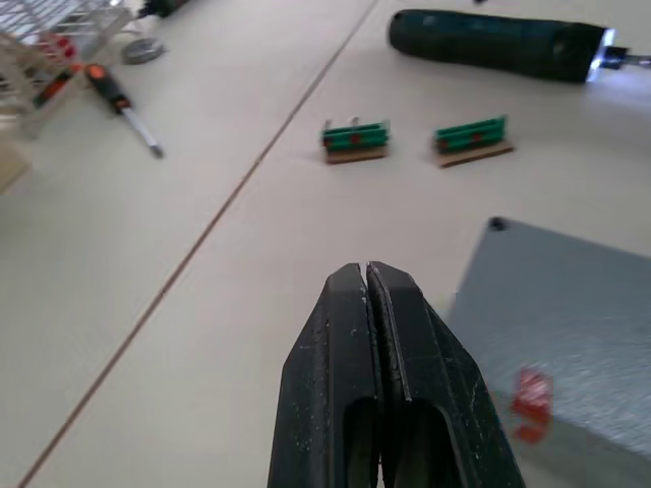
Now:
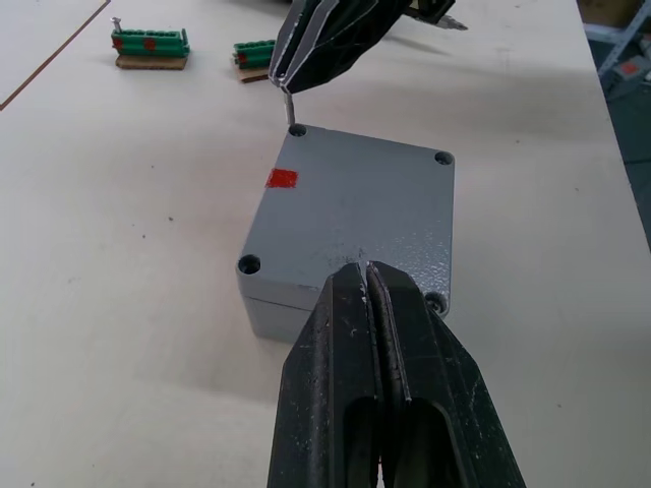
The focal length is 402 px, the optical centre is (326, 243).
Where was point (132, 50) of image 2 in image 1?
[339, 146]
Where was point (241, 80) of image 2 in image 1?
[441, 165]
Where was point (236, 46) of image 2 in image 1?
[438, 132]
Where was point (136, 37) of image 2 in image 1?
[344, 134]
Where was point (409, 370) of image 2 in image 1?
on the gripper
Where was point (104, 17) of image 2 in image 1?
[307, 114]
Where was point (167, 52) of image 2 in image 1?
[370, 143]
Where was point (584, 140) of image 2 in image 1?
out of view
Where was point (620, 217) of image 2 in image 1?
out of view
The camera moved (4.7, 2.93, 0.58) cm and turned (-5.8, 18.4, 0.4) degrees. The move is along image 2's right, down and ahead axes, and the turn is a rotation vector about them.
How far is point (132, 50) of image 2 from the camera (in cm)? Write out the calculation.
In image 1: (339, 146)
Lens distortion: small
Corrected for the turn = (339, 146) rotated by (5.8, -18.4, -0.4) degrees = (204, 96)
Shift in x = 204 - 132 = 72 px
Pixels from centre = 204 - 326 = -122 px
Depth = (focal length × move right - pixels from centre × move ahead) / shift = (402 × 4.7 - (-122) × 0.58) / 72 = (1889.4 - (-70.76)) / 72 = 1960.16 / 72 = 27.2 cm
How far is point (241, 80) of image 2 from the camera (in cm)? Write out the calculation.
In image 1: (441, 165)
Lens distortion: small
Corrected for the turn = (441, 165) rotated by (5.8, -18.4, -0.4) degrees = (309, 125)
Shift in x = 309 - 241 = 68 px
Pixels from centre = 309 - 326 = -17 px
Depth = (focal length × move right - pixels from centre × move ahead) / shift = (402 × 4.7 - (-17) × 0.58) / 68 = (1889.4 - (-9.86)) / 68 = 1899.26 / 68 = 27.9 cm
